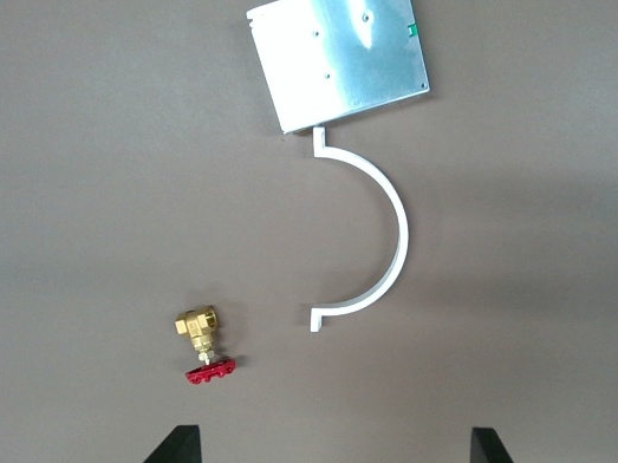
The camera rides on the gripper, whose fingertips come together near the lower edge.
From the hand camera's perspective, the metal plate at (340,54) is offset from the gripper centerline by 22.7 cm up.
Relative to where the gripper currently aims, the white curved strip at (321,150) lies 2.8 cm left and 15.5 cm up.
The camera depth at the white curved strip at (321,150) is 41.0 cm.
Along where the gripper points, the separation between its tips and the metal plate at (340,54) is 23.2 cm.
